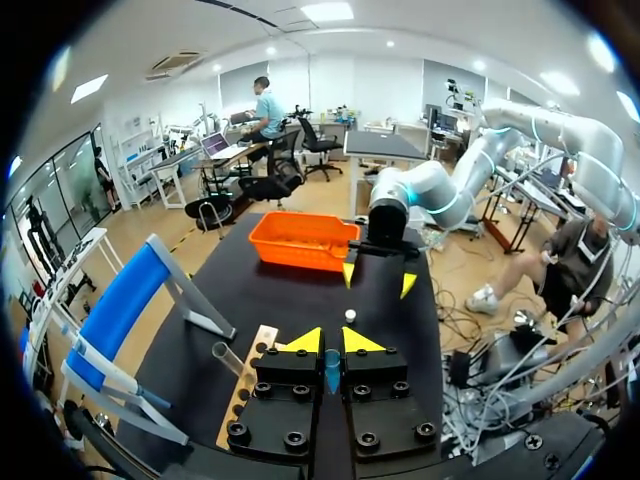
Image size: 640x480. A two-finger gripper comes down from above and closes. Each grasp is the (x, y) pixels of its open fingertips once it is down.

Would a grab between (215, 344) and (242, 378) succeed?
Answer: Yes

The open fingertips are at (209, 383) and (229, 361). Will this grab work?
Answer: No

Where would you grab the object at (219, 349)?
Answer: [[219, 370], [240, 347]]

